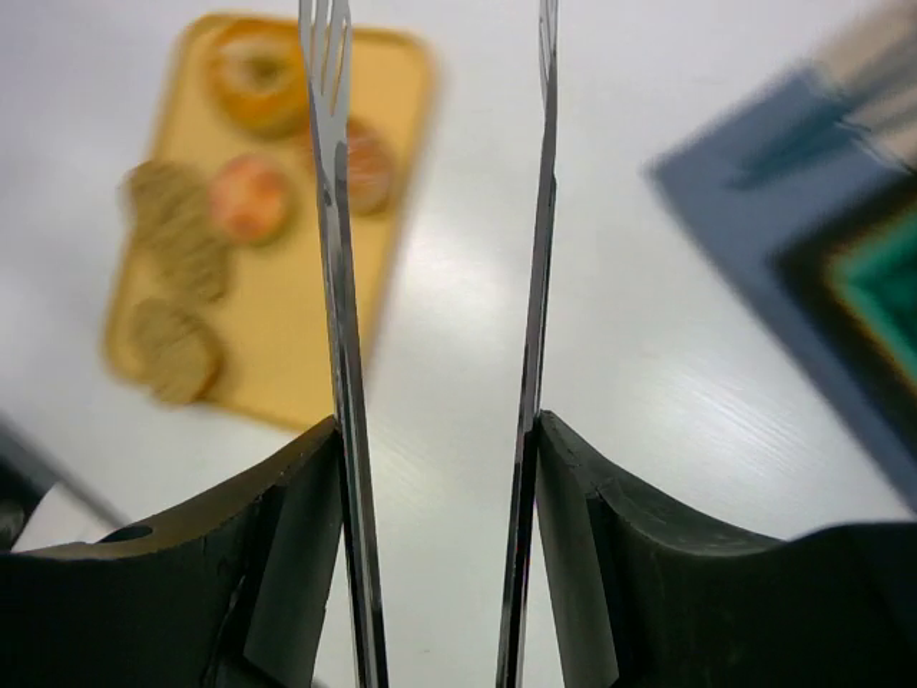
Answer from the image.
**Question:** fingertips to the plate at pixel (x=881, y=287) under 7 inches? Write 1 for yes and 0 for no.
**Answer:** 0

